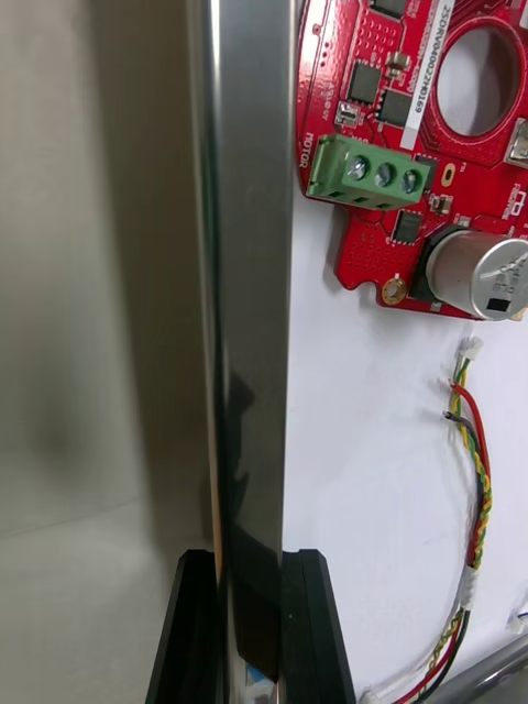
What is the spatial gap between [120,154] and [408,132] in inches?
2.46

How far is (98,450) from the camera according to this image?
3.44 inches

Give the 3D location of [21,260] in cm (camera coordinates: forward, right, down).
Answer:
(6.9, -3.7, -1.5)

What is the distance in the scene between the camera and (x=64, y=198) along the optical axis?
0.069m

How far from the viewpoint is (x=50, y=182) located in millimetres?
67

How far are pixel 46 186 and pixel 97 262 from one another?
0.045ft

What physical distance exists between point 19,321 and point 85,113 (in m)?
0.035

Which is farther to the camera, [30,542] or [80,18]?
[30,542]

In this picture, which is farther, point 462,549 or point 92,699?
point 462,549

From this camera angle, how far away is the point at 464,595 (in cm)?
19.4

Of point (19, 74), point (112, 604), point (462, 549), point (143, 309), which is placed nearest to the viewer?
point (19, 74)

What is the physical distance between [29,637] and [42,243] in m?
0.088

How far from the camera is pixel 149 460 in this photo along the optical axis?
94mm

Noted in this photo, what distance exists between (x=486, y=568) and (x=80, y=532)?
18.5cm

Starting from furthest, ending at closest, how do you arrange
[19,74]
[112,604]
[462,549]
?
[462,549]
[112,604]
[19,74]

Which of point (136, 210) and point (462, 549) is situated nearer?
point (136, 210)

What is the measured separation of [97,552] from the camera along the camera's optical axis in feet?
0.317

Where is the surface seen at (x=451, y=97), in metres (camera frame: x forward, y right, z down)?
(0.100, 0.046, -0.059)

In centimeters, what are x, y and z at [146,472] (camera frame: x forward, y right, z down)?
(9.5, -2.4, 2.6)

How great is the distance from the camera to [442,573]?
0.589 ft

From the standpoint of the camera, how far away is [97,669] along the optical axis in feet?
0.361

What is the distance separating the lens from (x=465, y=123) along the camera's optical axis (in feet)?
0.342

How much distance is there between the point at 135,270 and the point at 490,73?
0.314 ft
